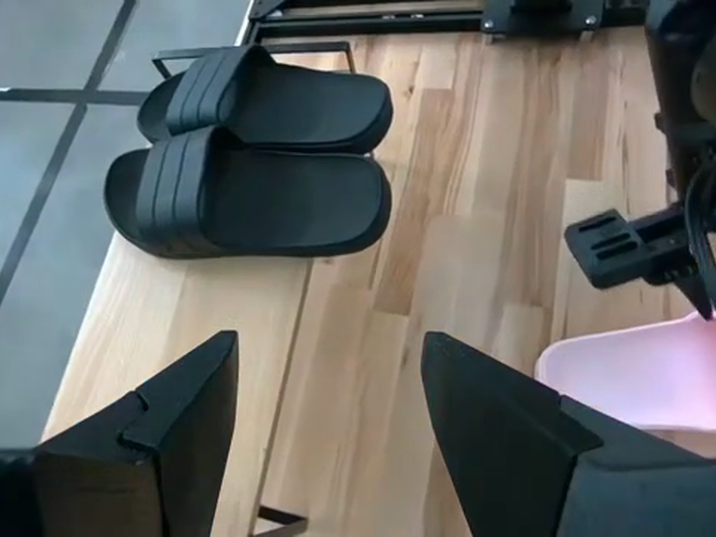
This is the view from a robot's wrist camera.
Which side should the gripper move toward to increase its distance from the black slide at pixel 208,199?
right
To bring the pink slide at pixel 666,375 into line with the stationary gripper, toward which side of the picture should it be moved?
left
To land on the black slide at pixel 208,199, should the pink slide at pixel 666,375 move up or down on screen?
up
